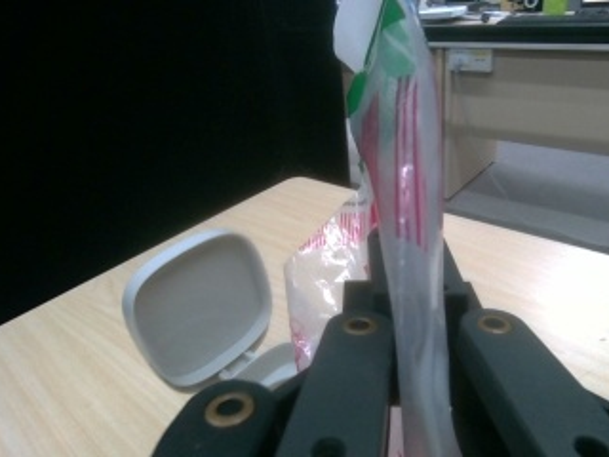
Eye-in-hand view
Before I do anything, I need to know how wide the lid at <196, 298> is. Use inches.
Roughly 2.9 in.
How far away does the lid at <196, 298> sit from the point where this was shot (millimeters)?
Roughly 211 mm.
